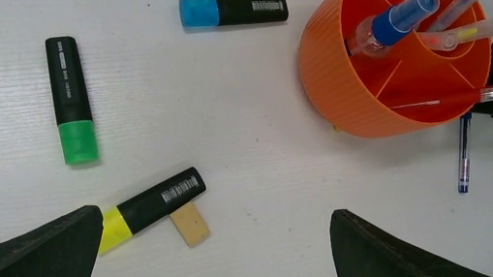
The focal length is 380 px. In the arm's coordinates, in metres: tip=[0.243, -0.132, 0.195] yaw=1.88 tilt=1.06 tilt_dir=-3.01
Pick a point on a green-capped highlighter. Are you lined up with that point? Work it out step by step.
Green-capped highlighter: at (73, 112)
Spot straight below the gripper: (159, 221)
Gap right in the image ≈ -0.071 m
Gap up in the image ≈ 0.084 m
Image right, in the arm's axes = (cos(yaw), sin(yaw)) = (cos(1.88), sin(1.88)) = (-0.304, 0.953)
Image up, in the arm's axes = (-sin(yaw), cos(yaw)) = (-0.953, -0.304)
Move = gap right * image right + gap up * image up = -0.071 * (-0.304, 0.953) + 0.084 * (-0.953, -0.304) = (-0.058, -0.093) m
New position = tip + move = (0.243, -0.132) + (-0.058, -0.093) = (0.185, -0.225) m
Distance to move = sqrt((-0.058)^2 + (-0.093)^2) = 0.110 m
Lined up (within 0.02 m)? 0.110 >= 0.02, so no
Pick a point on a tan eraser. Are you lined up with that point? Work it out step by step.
Tan eraser: at (191, 226)
Spot straight below the gripper: (159, 221)
Gap right in the image ≈ 0.026 m
Gap up in the image ≈ -0.003 m
Image right, in the arm's axes = (cos(yaw), sin(yaw)) = (cos(1.88), sin(1.88)) = (-0.304, 0.953)
Image up, in the arm's axes = (-sin(yaw), cos(yaw)) = (-0.953, -0.304)
Move = gap right * image right + gap up * image up = 0.026 * (-0.304, 0.953) + (-0.003) * (-0.953, -0.304) = (-0.005, 0.026) m
New position = tip + move = (0.243, -0.132) + (-0.005, 0.026) = (0.238, -0.106) m
Distance to move = sqrt((-0.005)^2 + 0.026^2) = 0.026 m
Lined up (within 0.02 m)? 0.026 >= 0.02, so no
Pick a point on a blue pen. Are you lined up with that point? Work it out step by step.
Blue pen: at (465, 160)
Spot straight below the gripper: (159, 221)
Gap right in the image ≈ 0.330 m
Gap up in the image ≈ 0.069 m
Image right, in the arm's axes = (cos(yaw), sin(yaw)) = (cos(1.88), sin(1.88)) = (-0.304, 0.953)
Image up, in the arm's axes = (-sin(yaw), cos(yaw)) = (-0.953, -0.304)
Move = gap right * image right + gap up * image up = 0.330 * (-0.304, 0.953) + 0.069 * (-0.953, -0.304) = (-0.166, 0.294) m
New position = tip + move = (0.243, -0.132) + (-0.166, 0.294) = (0.077, 0.162) m
Distance to move = sqrt((-0.166)^2 + 0.294^2) = 0.338 m
Lined up (within 0.02 m)? 0.338 >= 0.02, so no
